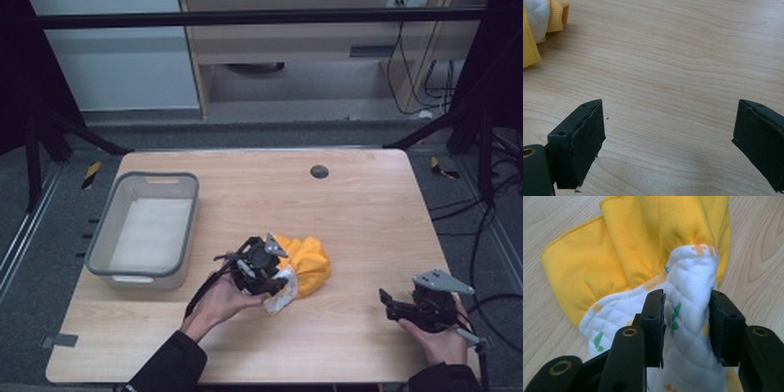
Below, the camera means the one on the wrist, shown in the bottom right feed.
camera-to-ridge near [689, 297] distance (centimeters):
9
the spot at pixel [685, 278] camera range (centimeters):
9
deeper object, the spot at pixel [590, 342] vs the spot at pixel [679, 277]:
spot at pixel [590, 342]
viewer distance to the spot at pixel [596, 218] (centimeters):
18
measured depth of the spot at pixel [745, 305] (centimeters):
16
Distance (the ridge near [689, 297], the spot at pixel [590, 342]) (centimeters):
10
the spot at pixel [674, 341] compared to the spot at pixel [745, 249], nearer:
spot at pixel [674, 341]
